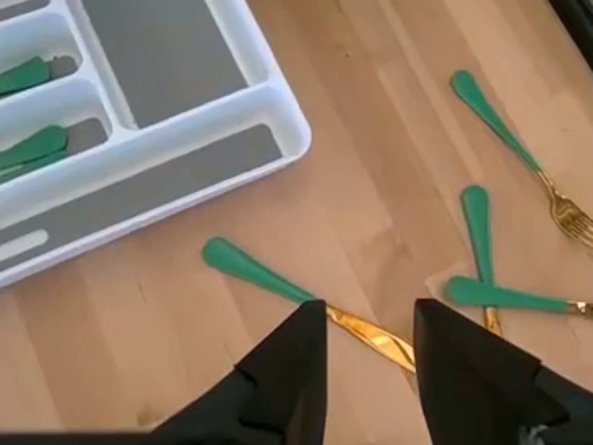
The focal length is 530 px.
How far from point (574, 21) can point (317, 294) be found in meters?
0.351

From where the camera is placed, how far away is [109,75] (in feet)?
1.434

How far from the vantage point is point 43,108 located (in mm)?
399

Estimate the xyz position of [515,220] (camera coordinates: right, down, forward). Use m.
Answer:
(0.184, -0.002, 0.432)

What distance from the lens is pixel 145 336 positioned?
1.270 feet

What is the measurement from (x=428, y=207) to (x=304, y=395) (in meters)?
0.380

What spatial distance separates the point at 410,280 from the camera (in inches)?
16.23

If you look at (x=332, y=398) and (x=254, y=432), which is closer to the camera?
(x=254, y=432)

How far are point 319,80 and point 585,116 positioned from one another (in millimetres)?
243

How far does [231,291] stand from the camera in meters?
0.400

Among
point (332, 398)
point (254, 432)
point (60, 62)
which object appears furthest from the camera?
point (60, 62)

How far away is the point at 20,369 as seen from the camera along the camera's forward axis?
1.231 ft

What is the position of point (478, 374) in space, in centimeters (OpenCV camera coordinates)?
(2.5, 2.1, 7.2)

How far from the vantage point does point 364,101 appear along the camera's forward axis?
17.87 inches

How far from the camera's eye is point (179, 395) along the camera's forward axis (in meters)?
0.377

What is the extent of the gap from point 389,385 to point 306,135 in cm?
19.6

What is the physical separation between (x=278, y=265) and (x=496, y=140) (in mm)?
219

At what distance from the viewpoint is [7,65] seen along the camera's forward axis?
1.397 ft

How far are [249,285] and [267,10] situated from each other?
0.801 ft

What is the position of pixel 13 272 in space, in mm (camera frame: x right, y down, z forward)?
(-189, 34, 363)

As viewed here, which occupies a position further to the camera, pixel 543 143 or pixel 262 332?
pixel 543 143

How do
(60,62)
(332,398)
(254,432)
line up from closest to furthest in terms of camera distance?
(254,432) < (332,398) < (60,62)

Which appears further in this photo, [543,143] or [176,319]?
[543,143]
